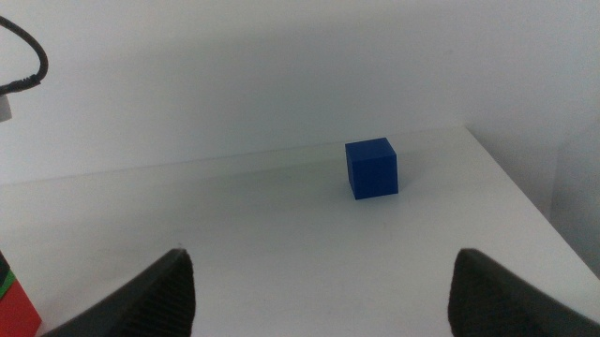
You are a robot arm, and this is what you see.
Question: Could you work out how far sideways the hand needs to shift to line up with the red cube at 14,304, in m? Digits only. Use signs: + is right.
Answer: -0.236

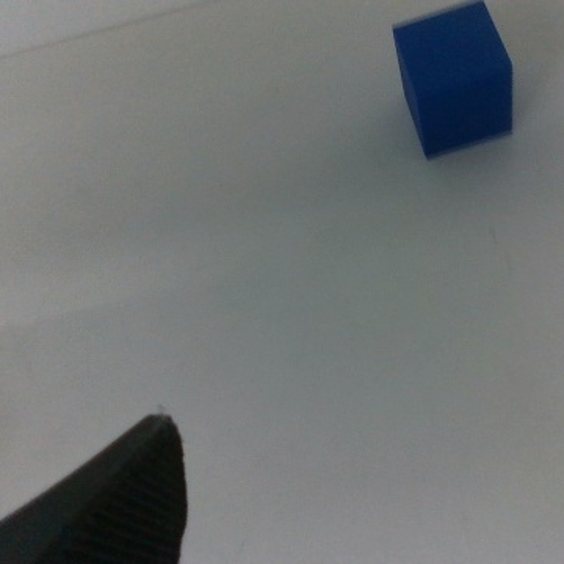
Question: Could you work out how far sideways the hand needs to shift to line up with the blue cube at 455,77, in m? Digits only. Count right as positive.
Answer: +0.040

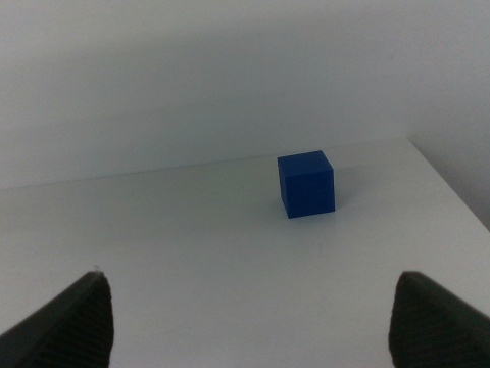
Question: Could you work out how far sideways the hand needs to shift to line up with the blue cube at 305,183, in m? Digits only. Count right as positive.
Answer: +0.071

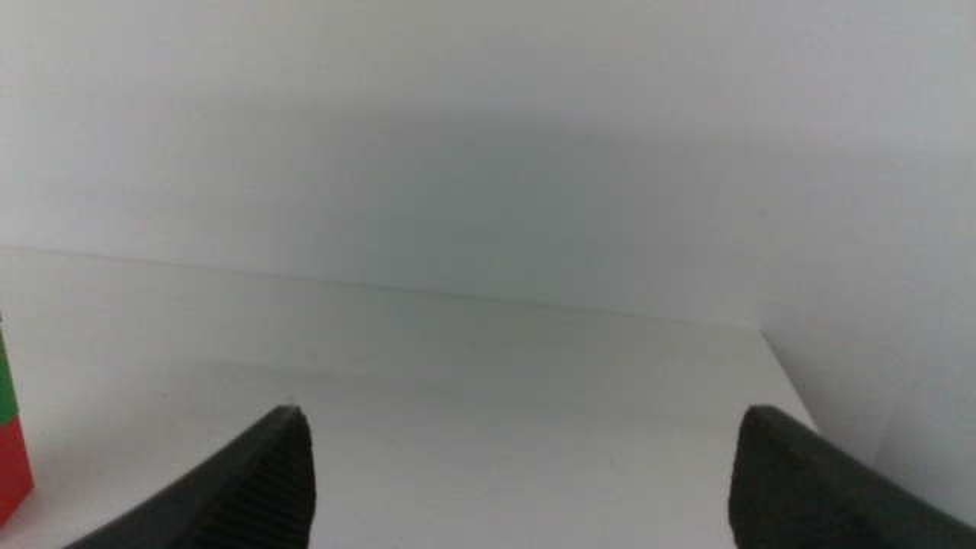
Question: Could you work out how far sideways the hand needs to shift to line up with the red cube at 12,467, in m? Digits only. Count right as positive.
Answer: -0.253

